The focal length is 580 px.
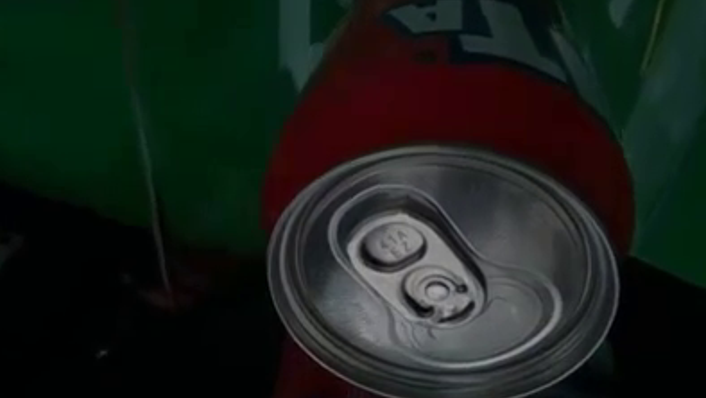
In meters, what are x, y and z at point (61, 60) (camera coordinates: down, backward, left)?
(-0.054, -0.229, 0.112)

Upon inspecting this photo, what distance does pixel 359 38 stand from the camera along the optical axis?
10.6 centimetres

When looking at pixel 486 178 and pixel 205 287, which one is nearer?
pixel 486 178

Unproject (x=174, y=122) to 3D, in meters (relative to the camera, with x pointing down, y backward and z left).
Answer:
(-0.031, -0.237, 0.072)

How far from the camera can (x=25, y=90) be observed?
240 millimetres

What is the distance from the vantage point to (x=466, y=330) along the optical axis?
98mm

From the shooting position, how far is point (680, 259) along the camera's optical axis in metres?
0.235

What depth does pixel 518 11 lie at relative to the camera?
0.353ft

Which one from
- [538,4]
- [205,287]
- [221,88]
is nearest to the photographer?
[538,4]

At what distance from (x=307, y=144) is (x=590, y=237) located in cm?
4.6

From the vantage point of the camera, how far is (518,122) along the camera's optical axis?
85 mm

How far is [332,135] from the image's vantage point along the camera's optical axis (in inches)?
3.53

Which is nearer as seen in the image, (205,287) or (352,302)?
(352,302)

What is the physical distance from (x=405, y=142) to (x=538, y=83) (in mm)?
25

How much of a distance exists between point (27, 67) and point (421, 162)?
20.9 centimetres

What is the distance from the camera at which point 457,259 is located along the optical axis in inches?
3.52

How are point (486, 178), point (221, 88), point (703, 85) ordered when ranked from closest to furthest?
point (486, 178)
point (703, 85)
point (221, 88)

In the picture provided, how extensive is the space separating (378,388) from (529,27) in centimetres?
7.0

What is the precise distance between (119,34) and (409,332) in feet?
0.572

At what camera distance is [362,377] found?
105 millimetres

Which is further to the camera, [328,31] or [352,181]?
[328,31]

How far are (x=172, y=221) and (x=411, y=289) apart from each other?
0.196 meters

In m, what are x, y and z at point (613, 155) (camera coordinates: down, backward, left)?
(-0.007, -0.091, -0.042)
